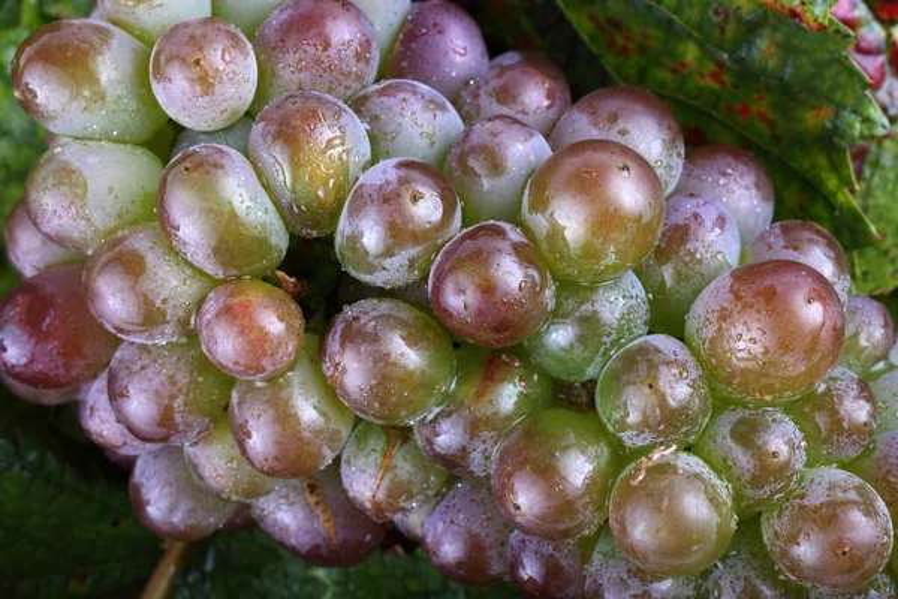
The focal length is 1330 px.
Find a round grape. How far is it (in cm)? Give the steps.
Position in the image: (767, 331)
Edge pixels: (692, 349), (841, 312)
Size in pixels = √((841 − 692)² + (349 − 312)²) = 154 px
Actual size ≈ 1.7 cm
Distance = focal length × actual size ÷ size in pixels = 1330 × 1.7 ÷ 154 = 14.7 cm
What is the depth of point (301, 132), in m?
0.156
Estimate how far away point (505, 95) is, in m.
0.175
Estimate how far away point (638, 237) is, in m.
0.153
